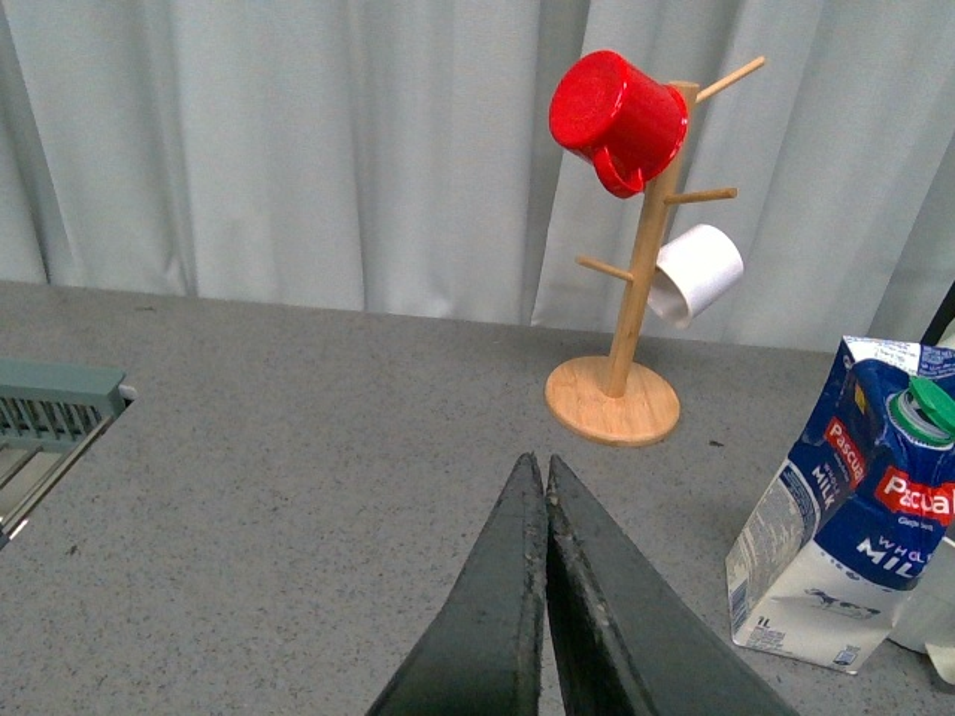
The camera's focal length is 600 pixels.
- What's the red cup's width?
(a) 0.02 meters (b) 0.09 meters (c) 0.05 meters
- b
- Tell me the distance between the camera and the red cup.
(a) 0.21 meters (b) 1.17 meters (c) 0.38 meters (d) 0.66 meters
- c
